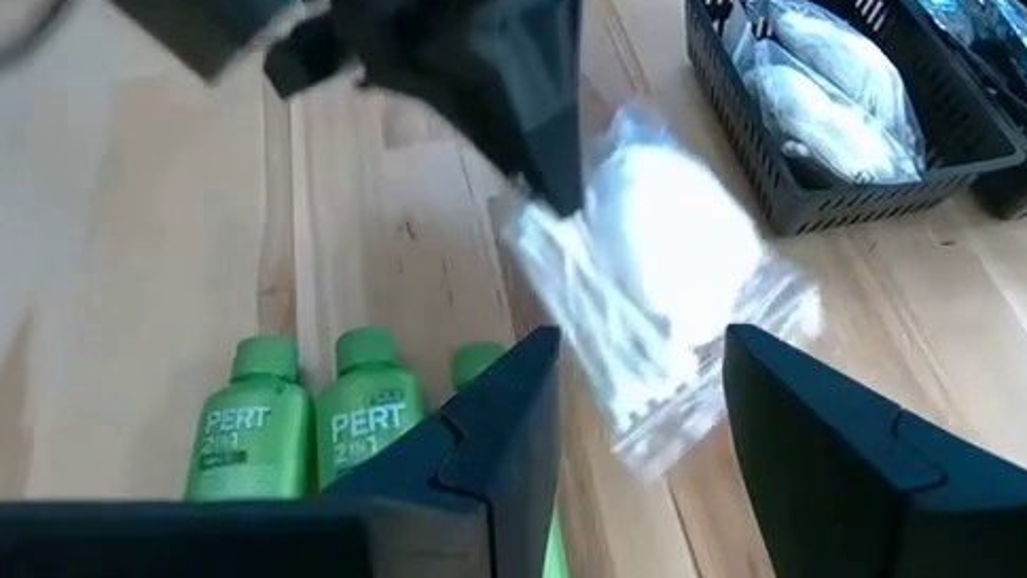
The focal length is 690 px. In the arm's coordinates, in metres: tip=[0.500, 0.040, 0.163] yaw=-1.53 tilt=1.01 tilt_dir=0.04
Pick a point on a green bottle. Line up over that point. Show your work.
Green bottle: at (253, 435)
Spot straight below the gripper: (618, 567)
Error right in the picture: about -0.125 m
Error up in the picture: about 0.033 m
Picture right, in the arm's axes = (cos(yaw), sin(yaw)) = (cos(-1.53), sin(-1.53)) = (0.041, -0.999)
Picture up, in the arm's axes = (-sin(yaw), cos(yaw)) = (0.999, 0.041)
Move = error right * picture right + error up * picture up = -0.125 * (0.041, -0.999) + 0.033 * (0.999, 0.041) = (0.028, 0.126) m
New position = tip + move = (0.500, 0.040) + (0.028, 0.126) = (0.528, 0.166) m
Distance to move = sqrt(0.028^2 + 0.126^2) = 0.129 m
Lined up already (within 0.02 m)? 0.129 >= 0.02, so no
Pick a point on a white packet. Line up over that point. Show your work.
White packet: at (598, 265)
Spot straight below the gripper: (618, 567)
Error right in the picture: about -0.008 m
Error up in the picture: about 0.074 m
Picture right, in the arm's axes = (cos(yaw), sin(yaw)) = (cos(-1.53), sin(-1.53)) = (0.041, -0.999)
Picture up, in the arm's axes = (-sin(yaw), cos(yaw)) = (0.999, 0.041)
Move = error right * picture right + error up * picture up = -0.008 * (0.041, -0.999) + 0.074 * (0.999, 0.041) = (0.074, 0.011) m
New position = tip + move = (0.500, 0.040) + (0.074, 0.011) = (0.574, 0.051) m
Distance to move = sqrt(0.074^2 + 0.011^2) = 0.075 m
Lined up already (within 0.02 m)? 0.075 >= 0.02, so no
